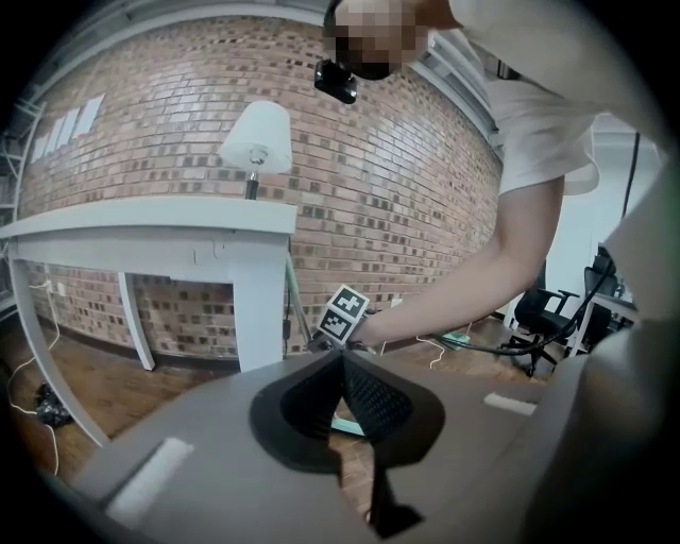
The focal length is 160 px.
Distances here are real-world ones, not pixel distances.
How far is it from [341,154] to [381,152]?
0.292 meters

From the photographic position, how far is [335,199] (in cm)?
76.9

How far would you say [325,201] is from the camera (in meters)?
0.750

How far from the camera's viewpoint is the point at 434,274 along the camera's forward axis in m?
1.343

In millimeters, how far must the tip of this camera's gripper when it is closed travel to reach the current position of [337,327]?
192

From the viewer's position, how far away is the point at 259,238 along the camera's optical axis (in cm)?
15.3

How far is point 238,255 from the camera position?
148 millimetres

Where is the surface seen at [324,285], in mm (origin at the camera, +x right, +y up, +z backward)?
(-78, -77, -852)

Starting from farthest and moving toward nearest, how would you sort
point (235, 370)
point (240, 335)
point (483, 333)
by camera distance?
point (483, 333)
point (235, 370)
point (240, 335)

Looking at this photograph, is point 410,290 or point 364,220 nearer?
point 364,220

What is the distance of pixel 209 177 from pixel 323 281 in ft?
2.345

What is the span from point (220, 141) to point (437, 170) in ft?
4.900

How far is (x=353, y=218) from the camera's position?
2.763 feet

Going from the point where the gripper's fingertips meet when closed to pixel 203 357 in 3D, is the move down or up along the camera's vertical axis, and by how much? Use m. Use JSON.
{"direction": "down", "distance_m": 0.391}

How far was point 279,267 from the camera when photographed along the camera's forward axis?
16.9 cm

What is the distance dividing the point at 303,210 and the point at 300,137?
14.22 inches

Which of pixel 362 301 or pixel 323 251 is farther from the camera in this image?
pixel 323 251

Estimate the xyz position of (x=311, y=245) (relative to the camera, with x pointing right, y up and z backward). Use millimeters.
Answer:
(-133, 122, -771)

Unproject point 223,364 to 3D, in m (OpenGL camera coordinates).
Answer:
(-0.612, -0.500, -0.669)

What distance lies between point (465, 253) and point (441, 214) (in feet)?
2.631

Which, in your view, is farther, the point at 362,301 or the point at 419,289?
the point at 419,289

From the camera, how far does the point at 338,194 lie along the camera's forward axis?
771mm

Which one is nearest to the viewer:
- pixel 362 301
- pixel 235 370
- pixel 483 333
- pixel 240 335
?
pixel 240 335

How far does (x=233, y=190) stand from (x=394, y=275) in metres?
1.056

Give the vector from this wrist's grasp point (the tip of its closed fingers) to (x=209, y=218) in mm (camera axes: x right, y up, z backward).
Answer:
(-126, 101, -9)

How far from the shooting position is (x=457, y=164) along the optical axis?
123.3 centimetres

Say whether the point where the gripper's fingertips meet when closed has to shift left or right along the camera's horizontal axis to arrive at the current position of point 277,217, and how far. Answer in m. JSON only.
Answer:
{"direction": "left", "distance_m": 0.067}
